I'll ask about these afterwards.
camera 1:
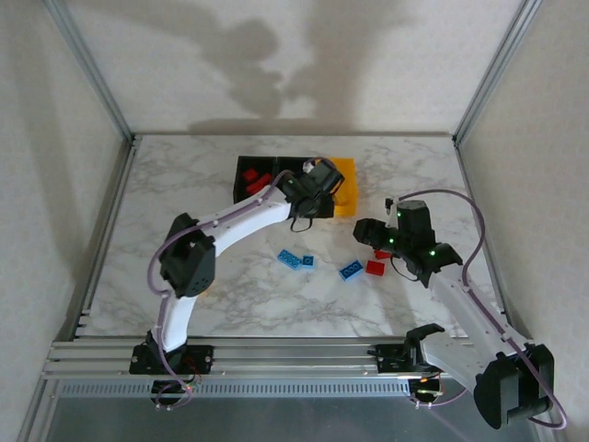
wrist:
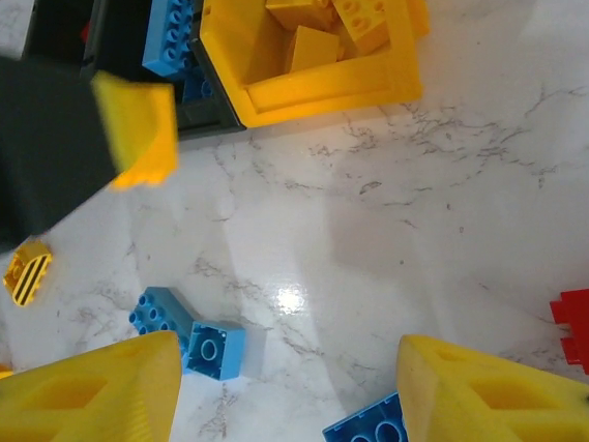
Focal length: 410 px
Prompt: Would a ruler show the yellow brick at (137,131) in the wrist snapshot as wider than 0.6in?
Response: Yep

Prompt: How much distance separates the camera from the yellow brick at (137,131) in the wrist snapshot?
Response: 6.1in

